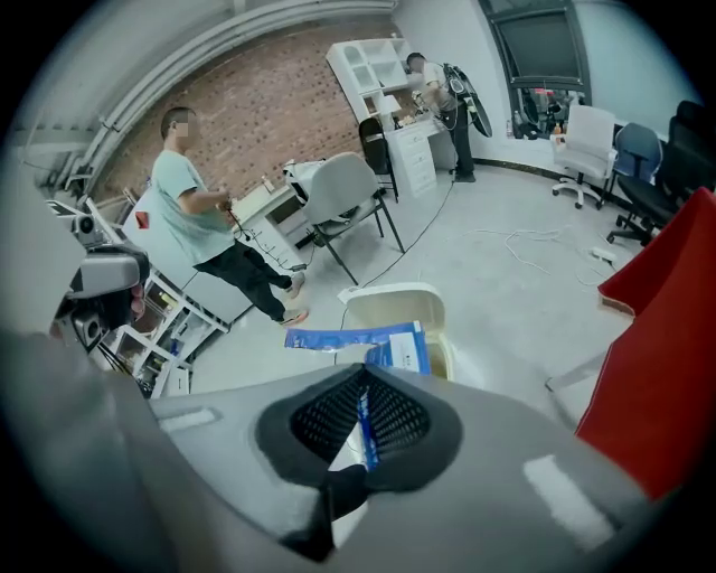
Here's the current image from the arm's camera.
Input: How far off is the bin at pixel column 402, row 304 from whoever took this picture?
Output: Maybe 0.29 m.
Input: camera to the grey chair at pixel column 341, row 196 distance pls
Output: That's 0.80 m.
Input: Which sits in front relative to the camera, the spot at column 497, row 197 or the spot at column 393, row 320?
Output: Going with the spot at column 393, row 320.
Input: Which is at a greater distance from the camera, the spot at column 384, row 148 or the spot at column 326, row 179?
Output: The spot at column 384, row 148 lies farther out.
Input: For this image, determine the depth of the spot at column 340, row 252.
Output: The camera is 1.58 m from the spot at column 340, row 252.
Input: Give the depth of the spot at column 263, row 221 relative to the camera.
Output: Somewhere near 1.31 m.
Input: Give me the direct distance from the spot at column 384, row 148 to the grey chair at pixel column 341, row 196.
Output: I get 1.18 m.
